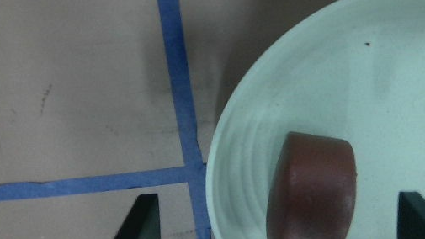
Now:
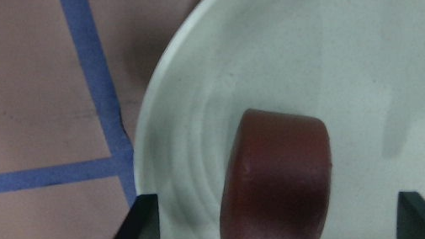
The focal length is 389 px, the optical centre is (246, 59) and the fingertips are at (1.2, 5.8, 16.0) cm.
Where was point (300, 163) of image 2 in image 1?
[331, 177]
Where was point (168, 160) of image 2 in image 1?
[227, 172]
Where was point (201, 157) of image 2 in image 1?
[250, 170]
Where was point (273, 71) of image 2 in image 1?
[310, 102]
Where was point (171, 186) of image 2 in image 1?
[227, 193]
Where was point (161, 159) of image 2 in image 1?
[224, 169]
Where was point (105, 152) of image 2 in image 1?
[180, 162]
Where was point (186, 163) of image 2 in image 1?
[239, 175]
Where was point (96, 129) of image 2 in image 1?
[176, 142]
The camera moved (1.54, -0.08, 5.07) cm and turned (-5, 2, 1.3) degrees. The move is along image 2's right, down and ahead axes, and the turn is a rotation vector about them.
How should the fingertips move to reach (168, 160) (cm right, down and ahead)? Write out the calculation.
Same point in image 1: (227, 172)
Lens distortion: small
Without the rotation = (227, 172) rotated by (5, -2, -1.3) degrees = (216, 137)
Shift in x = 216 − 168 = 48 px
Pixels from centre = 216 − 246 = -30 px
Depth = (focal length × move right − pixels from centre × move ahead) ÷ shift = (389 × 1.54 − (-30) × 5.07) ÷ 48 = (599.06 − (-152.1)) ÷ 48 = 751.16 ÷ 48 = 15.6 cm
Right of the camera = (x − centre x) × depth ÷ focal length = (168 − 246) × 15.6 ÷ 389 = -3.1 cm
Down from the camera = (y − centre y) × depth ÷ focal length = (160 − 59) × 15.6 ÷ 389 = 4.1 cm
Offset = (right, down, depth) − fingertips = (-3.1, 4.1, 15.6) − (1.2, 5.8, 16.0) = (-4.3, -1.7, -0.4) cm
Is that point where the fingertips would close? no
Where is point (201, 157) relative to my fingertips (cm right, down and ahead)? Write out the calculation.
Same point in image 1: (250, 170)
Lens distortion: small
Without the rotation = (250, 170) rotated by (5, -2, -1.3) degrees = (239, 134)
Shift in x = 239 − 201 = 38 px
Pixels from centre = 239 − 246 = -7 px
Depth = (focal length × move right − pixels from centre × move ahead) ÷ shift = (389 × 1.54 − (-7) × 5.07) ÷ 38 = (599.06 − (-35.49)) ÷ 38 = 634.55 ÷ 38 = 16.7 cm
Right of the camera = (x − centre x) × depth ÷ focal length = (201 − 246) × 16.7 ÷ 389 = -1.9 cm
Down from the camera = (y − centre y) × depth ÷ focal length = (157 − 59) × 16.7 ÷ 389 = 4.2 cm
Offset = (right, down, depth) − fingertips = (-1.9, 4.2, 16.7) − (1.2, 5.8, 16.0) = (-3.1, -1.6, 0.7) cm
Is that point where the fingertips would close? maybe
